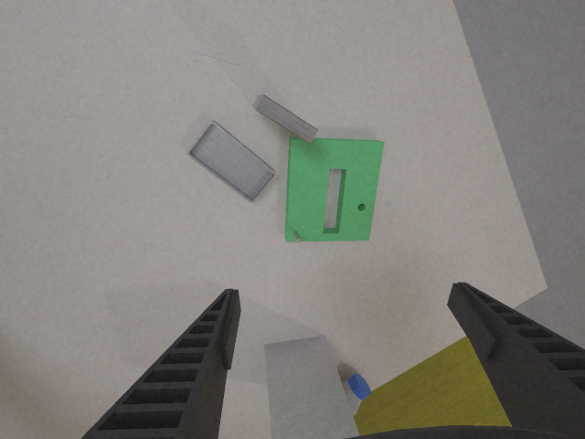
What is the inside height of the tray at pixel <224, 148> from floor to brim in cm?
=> 0.8 cm.
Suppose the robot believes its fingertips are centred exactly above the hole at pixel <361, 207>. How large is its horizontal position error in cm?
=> 9.4 cm.
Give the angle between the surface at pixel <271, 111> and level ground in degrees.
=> 0 deg.
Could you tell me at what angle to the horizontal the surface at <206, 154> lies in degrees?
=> 0 deg.
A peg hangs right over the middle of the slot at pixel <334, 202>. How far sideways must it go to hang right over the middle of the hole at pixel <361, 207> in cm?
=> 3.1 cm.
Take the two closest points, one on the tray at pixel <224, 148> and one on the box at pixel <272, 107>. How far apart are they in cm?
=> 3.3 cm.
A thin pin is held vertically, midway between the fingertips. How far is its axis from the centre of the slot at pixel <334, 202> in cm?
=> 6.5 cm.
